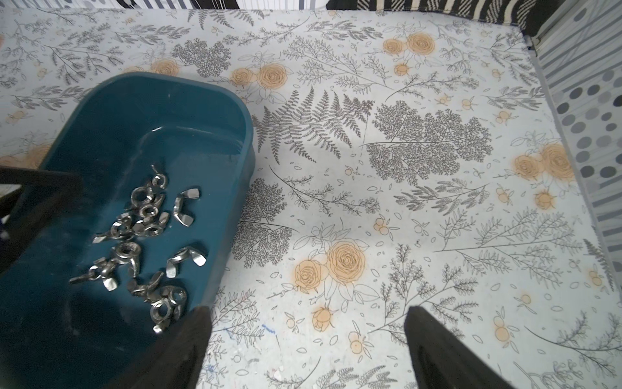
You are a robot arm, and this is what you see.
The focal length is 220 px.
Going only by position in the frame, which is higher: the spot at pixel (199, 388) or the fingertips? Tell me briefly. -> The fingertips are higher in the frame.
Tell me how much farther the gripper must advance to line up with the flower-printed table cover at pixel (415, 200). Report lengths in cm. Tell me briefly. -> 15 centimeters.
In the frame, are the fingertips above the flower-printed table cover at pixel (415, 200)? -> No.
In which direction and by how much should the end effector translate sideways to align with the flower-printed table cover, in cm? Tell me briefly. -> Around 12 centimeters right.
